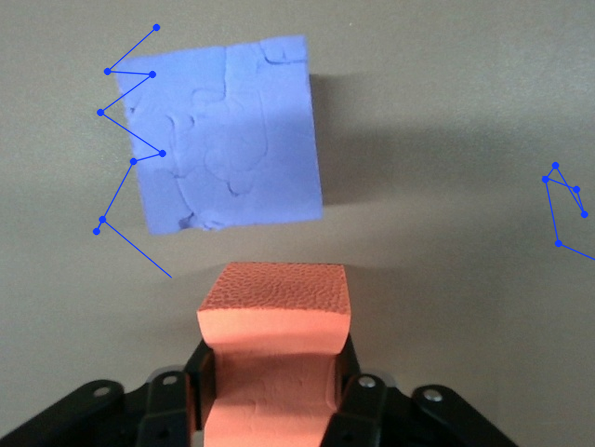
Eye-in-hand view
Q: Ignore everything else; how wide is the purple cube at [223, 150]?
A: Close to 2.3 inches.
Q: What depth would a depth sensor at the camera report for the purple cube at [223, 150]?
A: 4.5 inches, roughly.
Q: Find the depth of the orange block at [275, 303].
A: Close to 5.7 inches.
